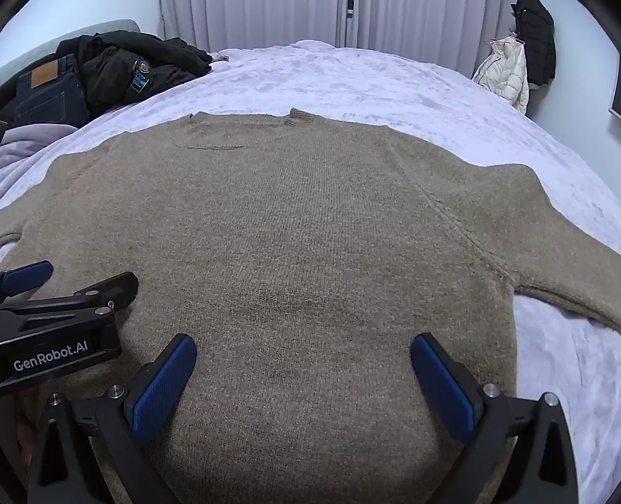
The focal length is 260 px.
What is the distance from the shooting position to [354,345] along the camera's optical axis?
0.311ft

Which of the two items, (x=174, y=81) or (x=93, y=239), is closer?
(x=93, y=239)

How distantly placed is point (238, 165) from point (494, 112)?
0.588 metres

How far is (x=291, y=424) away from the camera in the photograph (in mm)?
76

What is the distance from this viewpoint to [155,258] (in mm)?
127

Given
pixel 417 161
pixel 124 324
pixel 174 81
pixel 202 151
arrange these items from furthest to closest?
pixel 174 81, pixel 202 151, pixel 417 161, pixel 124 324

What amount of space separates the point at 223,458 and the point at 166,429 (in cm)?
2.6

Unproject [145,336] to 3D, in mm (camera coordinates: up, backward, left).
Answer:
(-39, -96, 77)

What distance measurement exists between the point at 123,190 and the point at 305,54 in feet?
2.687

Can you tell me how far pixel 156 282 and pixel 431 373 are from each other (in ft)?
0.438

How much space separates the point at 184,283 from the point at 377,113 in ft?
0.984

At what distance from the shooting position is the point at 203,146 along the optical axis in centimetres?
21.7

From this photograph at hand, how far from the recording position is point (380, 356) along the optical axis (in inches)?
3.64

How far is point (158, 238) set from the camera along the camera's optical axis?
13.8cm

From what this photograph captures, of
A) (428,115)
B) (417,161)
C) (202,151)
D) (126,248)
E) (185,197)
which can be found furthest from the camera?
(428,115)

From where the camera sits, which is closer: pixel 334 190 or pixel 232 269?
pixel 232 269

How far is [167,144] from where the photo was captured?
22.5cm

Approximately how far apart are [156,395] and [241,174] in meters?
0.160

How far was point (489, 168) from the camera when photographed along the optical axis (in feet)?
0.635

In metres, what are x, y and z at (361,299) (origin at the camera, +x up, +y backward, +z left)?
(-0.020, -0.107, -0.022)

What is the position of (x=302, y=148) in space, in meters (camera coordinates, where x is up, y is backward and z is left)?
(0.089, -0.207, 0.007)

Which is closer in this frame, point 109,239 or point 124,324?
point 124,324

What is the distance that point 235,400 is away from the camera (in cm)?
8.1
